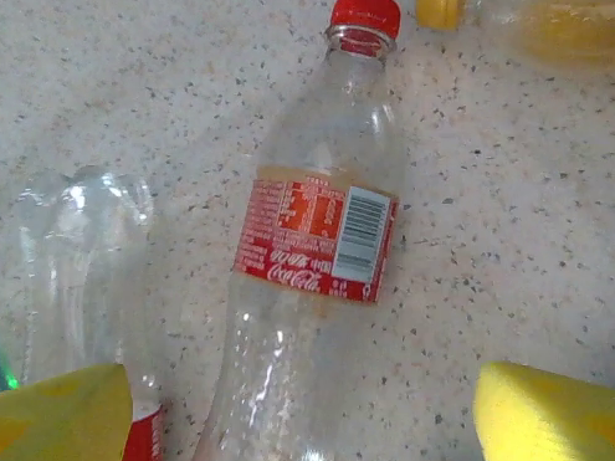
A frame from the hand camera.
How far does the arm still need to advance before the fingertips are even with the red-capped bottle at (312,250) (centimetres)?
8.3 centimetres.
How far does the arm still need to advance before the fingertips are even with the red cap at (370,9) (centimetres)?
15.0 centimetres.
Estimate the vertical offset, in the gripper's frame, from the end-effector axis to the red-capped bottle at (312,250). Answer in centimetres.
2.0 centimetres down.
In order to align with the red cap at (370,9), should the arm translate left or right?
Right.
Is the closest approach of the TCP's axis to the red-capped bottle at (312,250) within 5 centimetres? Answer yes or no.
Yes.
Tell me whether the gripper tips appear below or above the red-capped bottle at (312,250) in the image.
Below.
